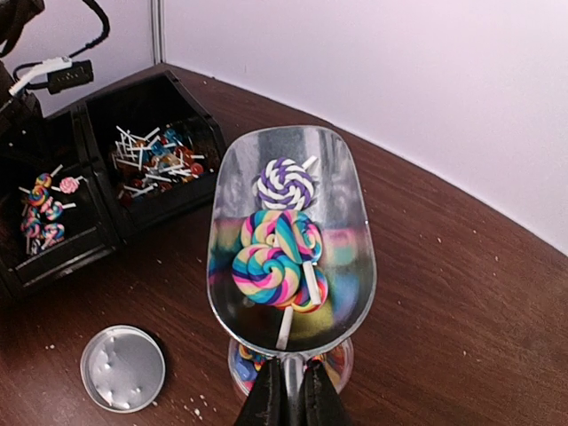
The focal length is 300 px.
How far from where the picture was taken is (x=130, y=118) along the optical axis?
1.065 feet

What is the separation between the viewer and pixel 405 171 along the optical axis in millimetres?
509

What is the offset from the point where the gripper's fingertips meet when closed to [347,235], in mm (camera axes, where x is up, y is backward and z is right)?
(45, -24, 21)

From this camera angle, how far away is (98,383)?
0.21 m

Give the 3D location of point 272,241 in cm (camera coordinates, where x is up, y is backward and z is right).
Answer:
(-1.3, -12.2, -0.6)

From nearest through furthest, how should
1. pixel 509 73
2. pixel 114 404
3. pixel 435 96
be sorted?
1. pixel 114 404
2. pixel 509 73
3. pixel 435 96

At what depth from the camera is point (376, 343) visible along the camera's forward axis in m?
0.29

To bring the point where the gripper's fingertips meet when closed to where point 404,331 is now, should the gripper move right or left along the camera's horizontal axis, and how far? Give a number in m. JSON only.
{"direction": "right", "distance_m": 0.129}

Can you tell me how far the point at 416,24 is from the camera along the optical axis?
401mm

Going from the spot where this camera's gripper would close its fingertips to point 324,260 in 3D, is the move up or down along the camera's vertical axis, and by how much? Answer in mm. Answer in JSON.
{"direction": "up", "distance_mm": 35}

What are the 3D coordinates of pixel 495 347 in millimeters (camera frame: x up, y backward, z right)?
(-174, -294, 264)

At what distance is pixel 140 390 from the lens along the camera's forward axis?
222mm

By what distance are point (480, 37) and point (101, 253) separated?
57.4cm

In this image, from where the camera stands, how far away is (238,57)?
62.7cm

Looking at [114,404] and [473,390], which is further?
[473,390]

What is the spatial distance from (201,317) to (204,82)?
0.56 metres

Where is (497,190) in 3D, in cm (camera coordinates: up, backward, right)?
(4.0, -48.0, 39.9)

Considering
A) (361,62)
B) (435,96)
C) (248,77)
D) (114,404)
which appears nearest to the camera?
(114,404)

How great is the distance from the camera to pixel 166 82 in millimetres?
322

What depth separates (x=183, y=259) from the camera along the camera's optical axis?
1.079 ft

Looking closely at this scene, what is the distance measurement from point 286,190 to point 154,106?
288mm

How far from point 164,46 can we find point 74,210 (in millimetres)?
658

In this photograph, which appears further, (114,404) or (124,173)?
(124,173)

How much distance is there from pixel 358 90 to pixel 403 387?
0.49 meters

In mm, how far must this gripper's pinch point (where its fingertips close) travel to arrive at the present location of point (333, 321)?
23

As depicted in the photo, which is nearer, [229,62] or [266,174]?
[266,174]

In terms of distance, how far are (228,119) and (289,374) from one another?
1.723ft
